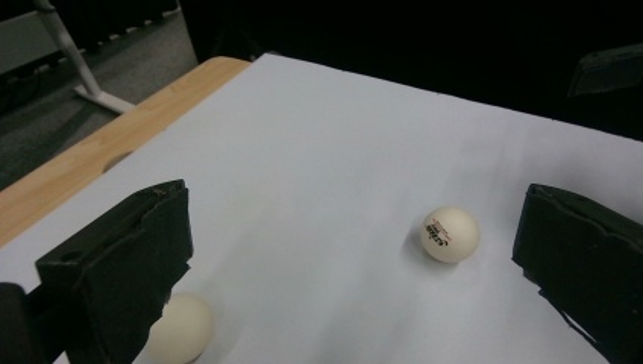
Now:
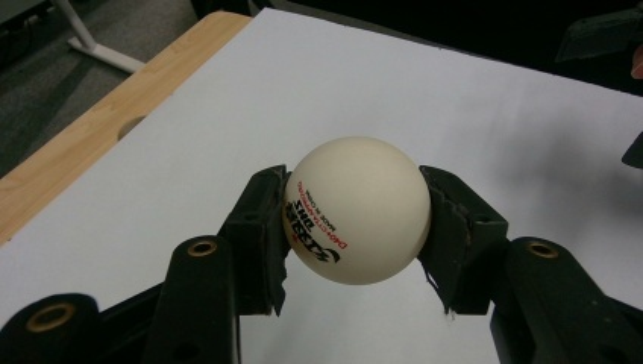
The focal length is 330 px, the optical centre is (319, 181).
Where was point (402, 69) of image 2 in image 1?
[401, 111]
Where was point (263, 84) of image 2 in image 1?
[259, 122]
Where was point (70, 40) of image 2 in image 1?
[76, 87]
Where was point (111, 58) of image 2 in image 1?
[114, 104]
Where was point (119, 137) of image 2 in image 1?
[103, 171]
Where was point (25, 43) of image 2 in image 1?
[32, 89]
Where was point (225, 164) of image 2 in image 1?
[213, 201]
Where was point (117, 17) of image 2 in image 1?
[125, 68]
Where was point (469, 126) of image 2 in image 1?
[473, 168]
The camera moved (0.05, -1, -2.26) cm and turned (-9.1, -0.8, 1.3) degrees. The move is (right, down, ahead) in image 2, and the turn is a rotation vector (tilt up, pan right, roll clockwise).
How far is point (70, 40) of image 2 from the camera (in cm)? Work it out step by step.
In image 1: (76, 87)
Lens distortion: small
Without the rotation = (76, 87) rotated by (9.1, 0.8, -1.3) degrees = (66, 34)
Parallax in y = 34 - 40 = -6 px, too small to triangulate
Estimated depth ≈ 148.6 cm
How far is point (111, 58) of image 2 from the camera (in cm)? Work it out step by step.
In image 1: (114, 104)
Lens distortion: small
Without the rotation = (114, 104) rotated by (9.1, 0.8, -1.3) degrees = (108, 52)
Parallax in y = 52 - 58 = -6 px, too small to triangulate
Estimated depth ≈ 138.9 cm
